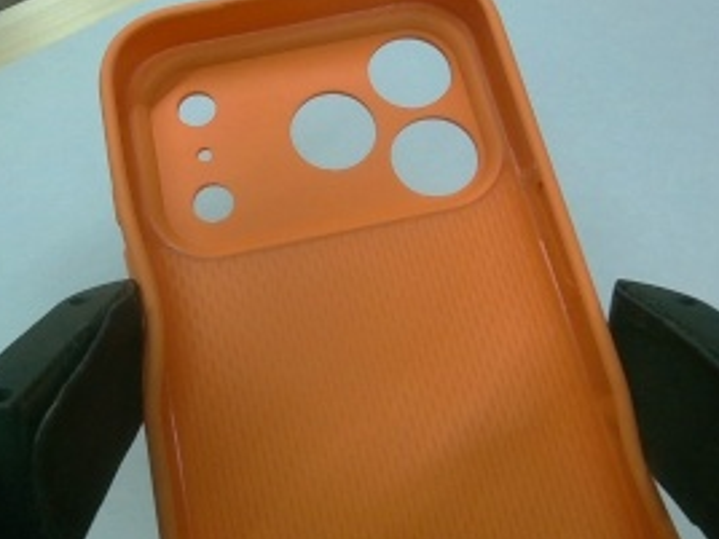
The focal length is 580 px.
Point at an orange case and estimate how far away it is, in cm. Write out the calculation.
Position in the image: (393, 430)
Endpoints: (149, 335), (585, 275)
Span in the image = sqrt((585 - 149)^2 + (335 - 275)^2) = 440 px
True span: about 6.4 cm
Distance from the camera = focal length * true span / span in the image = 580 * 6.4 / 440 = 8.4 cm
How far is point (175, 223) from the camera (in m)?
0.095
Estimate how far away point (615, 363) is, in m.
0.082
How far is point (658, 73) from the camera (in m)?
0.238
